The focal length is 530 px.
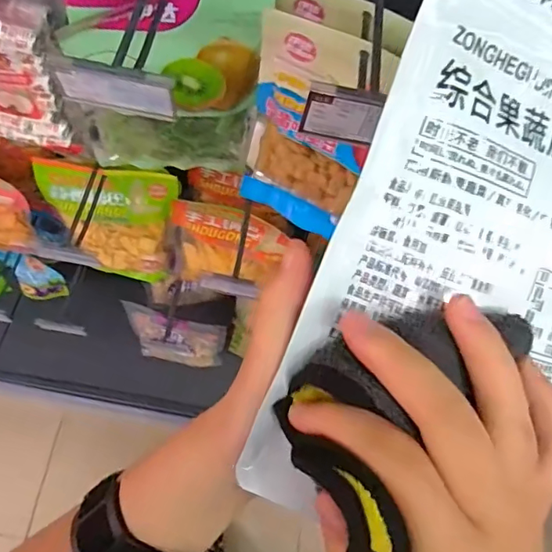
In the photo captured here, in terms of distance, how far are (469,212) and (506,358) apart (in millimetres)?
53

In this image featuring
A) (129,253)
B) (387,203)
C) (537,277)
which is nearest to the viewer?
(387,203)

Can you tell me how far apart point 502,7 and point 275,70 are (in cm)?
29.1

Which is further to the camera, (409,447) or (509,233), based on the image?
(509,233)

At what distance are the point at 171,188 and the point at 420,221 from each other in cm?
53.8

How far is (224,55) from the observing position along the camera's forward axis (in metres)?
0.446

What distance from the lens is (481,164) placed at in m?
0.197

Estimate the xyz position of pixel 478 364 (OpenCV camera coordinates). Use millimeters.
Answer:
(68, 29, 186)

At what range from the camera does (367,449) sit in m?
0.174

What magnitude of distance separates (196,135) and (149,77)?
0.213 metres

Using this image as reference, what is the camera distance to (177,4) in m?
0.410

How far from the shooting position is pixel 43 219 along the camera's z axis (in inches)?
30.39

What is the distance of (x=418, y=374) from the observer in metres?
0.177

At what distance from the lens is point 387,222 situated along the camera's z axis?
0.199 metres

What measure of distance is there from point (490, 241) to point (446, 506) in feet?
0.311

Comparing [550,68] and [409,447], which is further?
[550,68]

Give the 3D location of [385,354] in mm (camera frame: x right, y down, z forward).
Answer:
(37, 26, 184)

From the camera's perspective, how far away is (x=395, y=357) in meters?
0.182

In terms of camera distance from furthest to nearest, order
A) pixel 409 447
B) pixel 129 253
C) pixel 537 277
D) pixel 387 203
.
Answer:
pixel 129 253, pixel 537 277, pixel 387 203, pixel 409 447

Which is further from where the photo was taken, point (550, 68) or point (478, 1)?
point (550, 68)

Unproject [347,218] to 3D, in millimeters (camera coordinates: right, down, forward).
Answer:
(26, -21, 193)

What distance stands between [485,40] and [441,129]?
0.036 metres

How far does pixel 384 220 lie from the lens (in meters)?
0.199
